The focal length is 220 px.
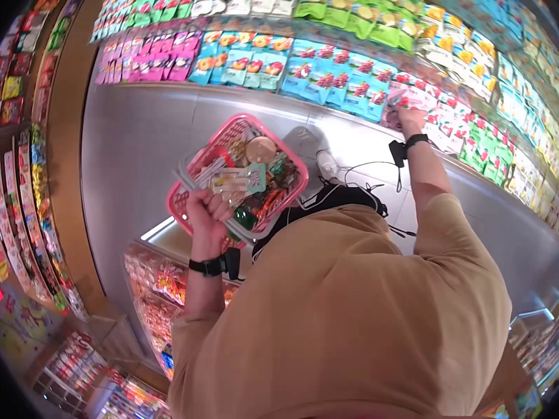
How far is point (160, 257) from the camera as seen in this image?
1092mm

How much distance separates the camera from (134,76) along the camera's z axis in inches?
25.21

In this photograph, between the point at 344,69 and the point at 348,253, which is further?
the point at 344,69

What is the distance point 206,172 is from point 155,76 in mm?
498

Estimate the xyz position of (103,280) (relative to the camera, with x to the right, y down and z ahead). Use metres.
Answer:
(-2.411, 0.999, 2.073)

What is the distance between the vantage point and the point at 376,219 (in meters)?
0.50

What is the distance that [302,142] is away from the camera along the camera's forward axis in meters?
1.32

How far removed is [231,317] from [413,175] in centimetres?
44.9

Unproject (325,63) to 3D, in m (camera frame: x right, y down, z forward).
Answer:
(0.142, -0.464, 0.556)

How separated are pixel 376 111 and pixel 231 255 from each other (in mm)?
600

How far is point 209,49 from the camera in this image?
1.910 ft

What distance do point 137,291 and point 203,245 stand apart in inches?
44.74

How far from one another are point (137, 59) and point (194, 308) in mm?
1027

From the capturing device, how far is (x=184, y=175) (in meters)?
0.44

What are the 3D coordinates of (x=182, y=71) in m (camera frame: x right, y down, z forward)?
(-0.369, -0.503, 0.618)

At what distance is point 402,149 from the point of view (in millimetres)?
478

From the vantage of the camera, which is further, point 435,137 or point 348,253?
point 435,137

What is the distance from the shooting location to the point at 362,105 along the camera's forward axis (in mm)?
582

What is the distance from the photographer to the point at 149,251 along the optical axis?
3.541 ft

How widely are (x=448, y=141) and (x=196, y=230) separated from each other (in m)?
0.84
